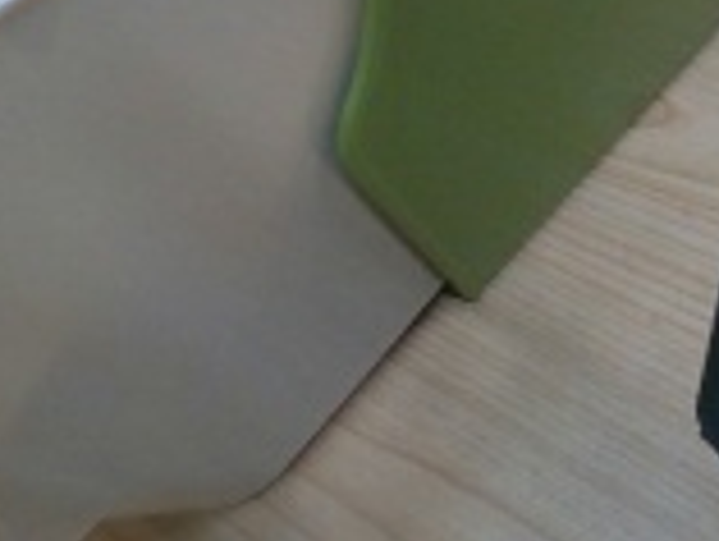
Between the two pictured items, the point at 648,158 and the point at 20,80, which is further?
the point at 648,158

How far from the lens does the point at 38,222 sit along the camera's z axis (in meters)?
0.088

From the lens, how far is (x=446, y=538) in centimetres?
16.6

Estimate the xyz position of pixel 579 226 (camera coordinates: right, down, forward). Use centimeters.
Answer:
(4.2, -0.9, 20.3)

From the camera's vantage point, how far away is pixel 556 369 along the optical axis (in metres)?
0.184

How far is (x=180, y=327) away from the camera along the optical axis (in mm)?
117

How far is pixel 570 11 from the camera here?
164 millimetres

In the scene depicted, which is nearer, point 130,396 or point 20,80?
point 20,80

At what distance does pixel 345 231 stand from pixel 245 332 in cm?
2.2

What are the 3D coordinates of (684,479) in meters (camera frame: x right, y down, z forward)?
(0.051, 0.033, 0.170)

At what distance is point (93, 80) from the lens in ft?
0.279

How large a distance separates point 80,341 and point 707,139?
155 mm

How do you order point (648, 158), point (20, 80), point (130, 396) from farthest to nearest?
point (648, 158)
point (130, 396)
point (20, 80)

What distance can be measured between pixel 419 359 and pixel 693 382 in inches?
1.81

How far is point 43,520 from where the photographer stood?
11.4 cm

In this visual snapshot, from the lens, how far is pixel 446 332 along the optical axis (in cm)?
19.0

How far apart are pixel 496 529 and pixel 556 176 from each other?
68 mm

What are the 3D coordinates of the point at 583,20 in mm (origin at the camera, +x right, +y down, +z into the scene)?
(37, -42, 171)

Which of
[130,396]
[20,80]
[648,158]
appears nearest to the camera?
[20,80]

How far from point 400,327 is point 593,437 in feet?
0.119

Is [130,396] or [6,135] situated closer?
[6,135]

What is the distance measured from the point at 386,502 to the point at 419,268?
40 millimetres

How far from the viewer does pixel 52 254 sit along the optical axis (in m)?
0.091
